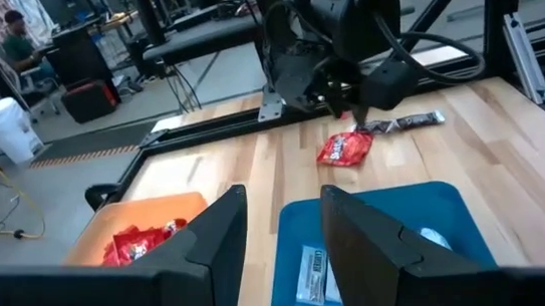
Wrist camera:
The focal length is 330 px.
In the image, to move the shiny red candy packet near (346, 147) to the blue tray near (427, 205), is the direction down or up?
Answer:
Down.
To get the shiny red candy packet to the orange tray near (148, 213), which way does it have to go in the frame: down or up?
Answer:
Down.
With the white bin near (1, 119) as the reference, is the blue tray near (427, 205) down or up on screen?
Answer:
Down.
Does the shiny red candy packet have to move farther from or closer to the camera to get to the blue tray near (427, 205)?
Answer:
Closer.
To get to the shiny red candy packet, which way along the depth axis does the white bin near (1, 119) move, closer to the camera or farther from it?
Answer:
Closer.
Toward the white bin near (1, 119): must the orange tray near (148, 213) shift left or right in the frame?
Answer:
Left.
Along the horizontal axis of the image, is the orange tray near (148, 213) left or right of the blue tray near (427, 205)?
Answer:
Left.
